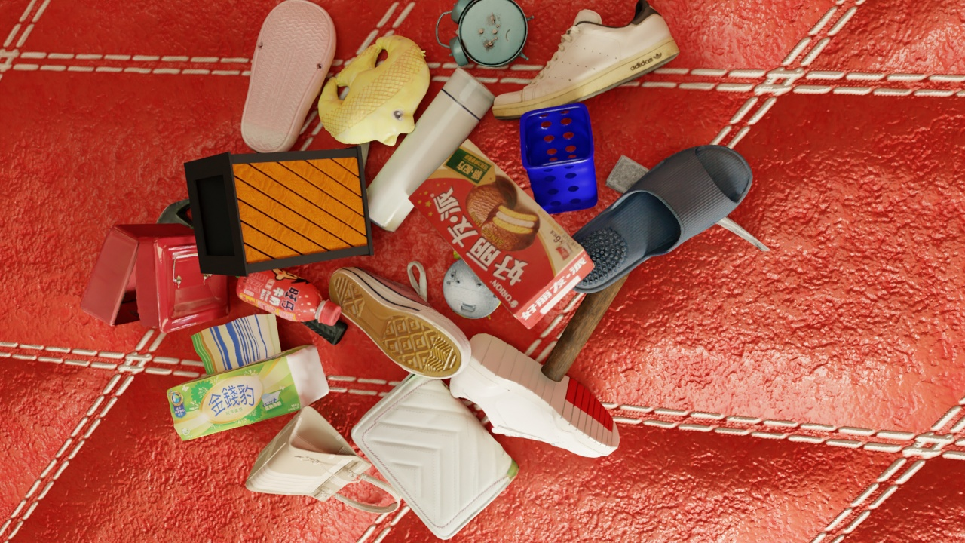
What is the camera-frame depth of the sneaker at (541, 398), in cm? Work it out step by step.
Edges: (465, 368), (615, 449)
Physical span parallel to the image plane ≈ 22.9 cm
Apparent span = √((615 - 465)² + (449 - 368)²) = 170 px
Focal length ≈ 690 px
Depth = focal length · physical span / apparent span = 690 · 22.9 / 170 = 92.9 cm
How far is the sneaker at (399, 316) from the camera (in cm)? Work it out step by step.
Edges: (335, 270), (459, 372)
Physical span parallel to the image plane ≈ 21.7 cm
Apparent span = √((459 - 335)² + (372 - 270)²) = 161 px
Depth = focal length · physical span / apparent span = 690 · 21.7 / 161 = 93.0 cm
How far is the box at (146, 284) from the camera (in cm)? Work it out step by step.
Edges: (80, 303), (229, 303)
Physical span parallel to the image plane ≈ 19.8 cm
Apparent span = 229 - 80 = 149 px
Depth = focal length · physical span / apparent span = 690 · 19.8 / 149 = 91.7 cm
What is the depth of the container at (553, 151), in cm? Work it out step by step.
Edges: (558, 105), (558, 213)
Physical span parallel to the image plane ≈ 13.3 cm
Apparent span = 213 - 105 = 108 px
Depth = focal length · physical span / apparent span = 690 · 13.3 / 108 = 85.0 cm
